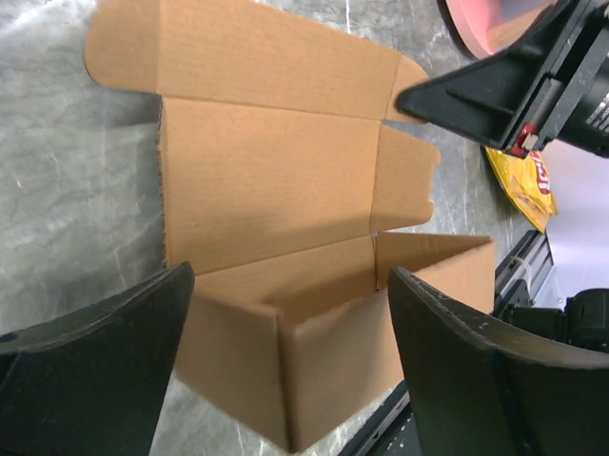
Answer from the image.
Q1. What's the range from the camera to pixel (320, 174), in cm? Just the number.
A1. 25

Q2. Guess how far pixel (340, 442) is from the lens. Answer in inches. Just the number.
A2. 11

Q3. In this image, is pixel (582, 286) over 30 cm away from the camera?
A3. yes

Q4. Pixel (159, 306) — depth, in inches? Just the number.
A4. 5

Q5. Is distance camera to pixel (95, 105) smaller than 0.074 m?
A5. no

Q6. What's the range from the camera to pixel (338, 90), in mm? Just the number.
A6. 240

